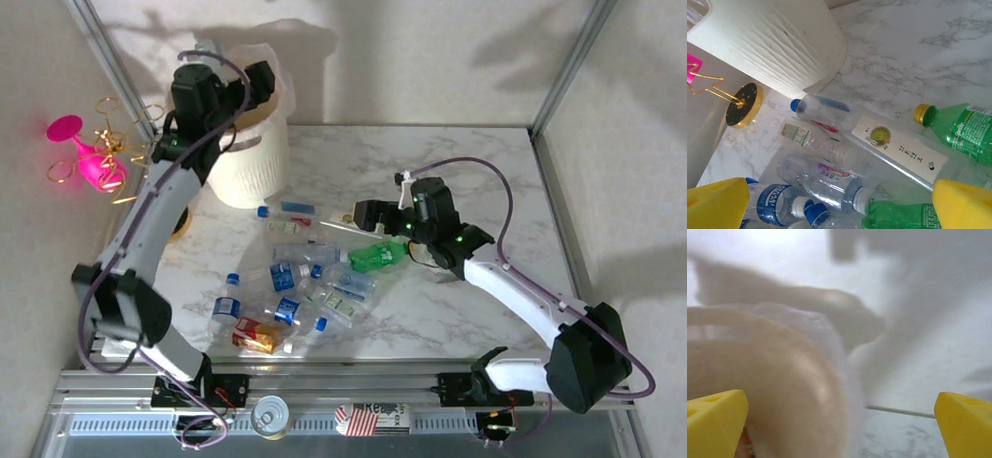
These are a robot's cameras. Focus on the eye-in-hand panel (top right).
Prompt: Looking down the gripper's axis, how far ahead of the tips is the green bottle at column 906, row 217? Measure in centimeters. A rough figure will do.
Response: 7

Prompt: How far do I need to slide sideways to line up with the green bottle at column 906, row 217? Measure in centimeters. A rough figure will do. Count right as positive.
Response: 7

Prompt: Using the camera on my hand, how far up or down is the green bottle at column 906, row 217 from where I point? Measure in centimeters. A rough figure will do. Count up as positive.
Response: -11

